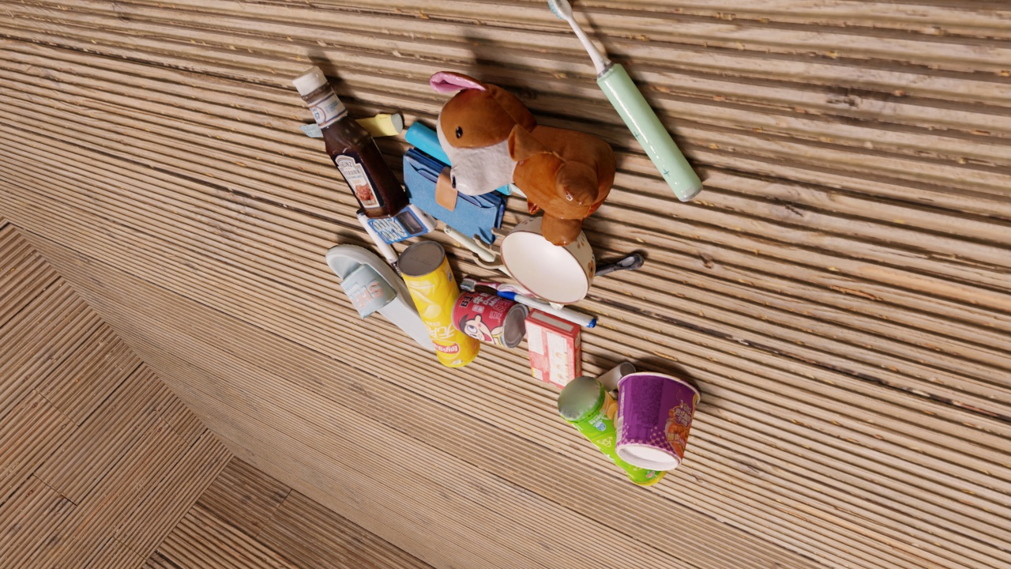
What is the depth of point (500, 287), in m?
0.965
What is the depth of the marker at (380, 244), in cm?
108.5
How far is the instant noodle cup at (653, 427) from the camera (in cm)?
94.6
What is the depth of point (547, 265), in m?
0.803
